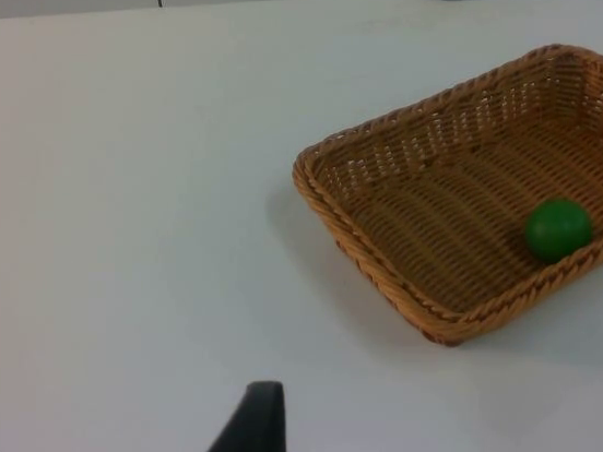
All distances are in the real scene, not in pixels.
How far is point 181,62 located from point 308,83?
0.442ft

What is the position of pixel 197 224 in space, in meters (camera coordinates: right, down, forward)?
(-0.084, -0.001, 0.536)

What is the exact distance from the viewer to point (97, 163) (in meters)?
0.589

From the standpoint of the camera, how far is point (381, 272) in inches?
16.99

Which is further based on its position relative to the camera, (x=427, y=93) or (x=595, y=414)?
(x=427, y=93)

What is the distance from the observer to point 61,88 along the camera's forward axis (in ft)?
2.178

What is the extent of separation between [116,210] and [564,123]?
395 mm

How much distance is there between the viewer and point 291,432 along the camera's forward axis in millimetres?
415

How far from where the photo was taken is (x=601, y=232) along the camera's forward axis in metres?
0.509

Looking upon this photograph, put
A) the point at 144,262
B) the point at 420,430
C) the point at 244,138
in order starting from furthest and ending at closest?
the point at 244,138, the point at 144,262, the point at 420,430

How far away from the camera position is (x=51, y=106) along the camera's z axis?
0.645m

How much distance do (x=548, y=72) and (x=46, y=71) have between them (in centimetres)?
48.2

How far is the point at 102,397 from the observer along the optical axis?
0.433 m

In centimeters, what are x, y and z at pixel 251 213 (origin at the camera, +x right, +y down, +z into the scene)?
(-4.0, -1.0, 54.4)

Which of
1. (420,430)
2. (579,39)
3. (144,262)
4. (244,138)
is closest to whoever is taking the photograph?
(420,430)

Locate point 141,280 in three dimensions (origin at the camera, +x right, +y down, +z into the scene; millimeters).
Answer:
(-119, 40, 499)

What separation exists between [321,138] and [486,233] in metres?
0.178

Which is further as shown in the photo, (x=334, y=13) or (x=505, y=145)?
(x=334, y=13)

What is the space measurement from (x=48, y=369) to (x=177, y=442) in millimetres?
106

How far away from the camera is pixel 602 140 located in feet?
1.915

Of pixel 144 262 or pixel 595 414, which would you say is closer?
pixel 595 414

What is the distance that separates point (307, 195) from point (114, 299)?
6.27 inches

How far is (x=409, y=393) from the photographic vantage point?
0.432m
